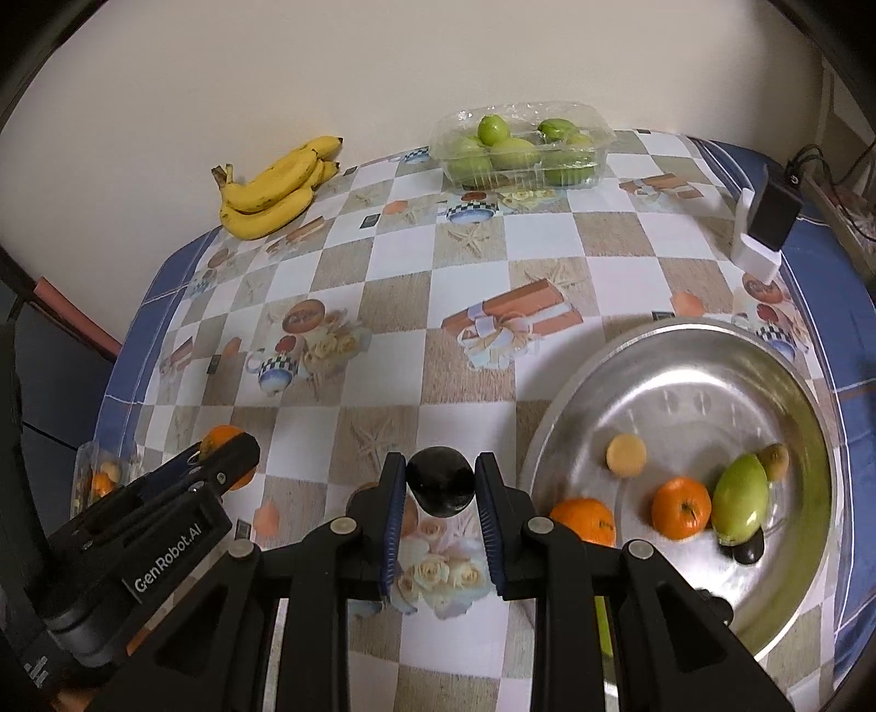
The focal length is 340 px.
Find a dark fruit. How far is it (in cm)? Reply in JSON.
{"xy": [439, 475], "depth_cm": 11.5}
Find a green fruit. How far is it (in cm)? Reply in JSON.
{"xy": [494, 129], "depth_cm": 30.9}
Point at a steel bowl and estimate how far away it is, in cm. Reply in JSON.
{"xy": [701, 389], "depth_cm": 17.6}
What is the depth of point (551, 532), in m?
0.075
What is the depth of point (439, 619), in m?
0.168
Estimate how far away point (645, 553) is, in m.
0.063
